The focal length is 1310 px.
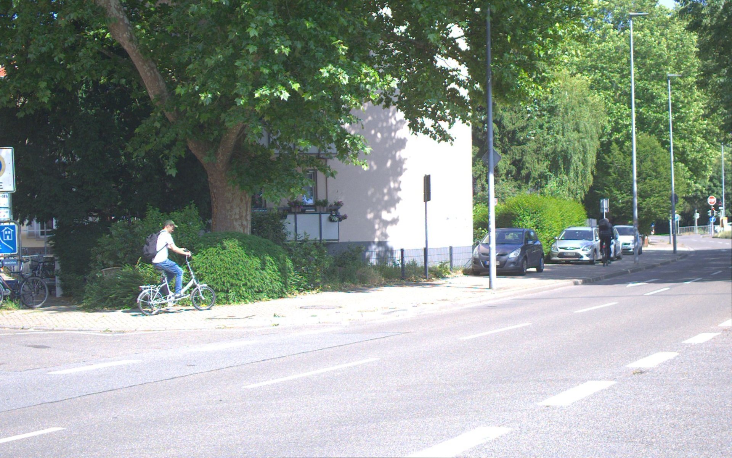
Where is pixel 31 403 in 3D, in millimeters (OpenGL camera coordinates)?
(-3102, -1659, -12210)

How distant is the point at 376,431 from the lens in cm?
973

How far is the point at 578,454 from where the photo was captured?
28.0 ft

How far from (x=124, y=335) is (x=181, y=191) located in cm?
1318

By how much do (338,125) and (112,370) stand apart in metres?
12.2

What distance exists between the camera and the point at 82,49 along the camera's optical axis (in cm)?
3098

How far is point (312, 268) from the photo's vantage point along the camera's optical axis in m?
30.2

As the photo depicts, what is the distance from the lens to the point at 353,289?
3163cm

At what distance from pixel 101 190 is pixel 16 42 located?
4.72 metres

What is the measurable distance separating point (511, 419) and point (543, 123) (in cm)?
6879

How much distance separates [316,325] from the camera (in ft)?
74.0

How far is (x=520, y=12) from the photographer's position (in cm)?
2943

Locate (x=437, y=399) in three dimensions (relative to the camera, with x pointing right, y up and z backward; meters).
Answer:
(0.64, -1.52, -11.40)

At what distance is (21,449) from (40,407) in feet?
8.74

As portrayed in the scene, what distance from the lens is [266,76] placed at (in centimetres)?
2597

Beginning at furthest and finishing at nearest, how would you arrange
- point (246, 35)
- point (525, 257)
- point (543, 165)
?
1. point (543, 165)
2. point (525, 257)
3. point (246, 35)

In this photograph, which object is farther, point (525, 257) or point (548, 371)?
point (525, 257)

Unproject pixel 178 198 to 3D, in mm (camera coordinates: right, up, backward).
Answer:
(-4887, 671, -34438)

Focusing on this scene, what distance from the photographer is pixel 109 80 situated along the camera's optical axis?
114ft

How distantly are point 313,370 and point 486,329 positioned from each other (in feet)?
19.7

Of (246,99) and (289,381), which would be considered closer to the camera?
(289,381)

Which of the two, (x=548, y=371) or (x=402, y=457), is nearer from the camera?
(x=402, y=457)

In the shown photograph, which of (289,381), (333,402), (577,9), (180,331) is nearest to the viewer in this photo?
(333,402)
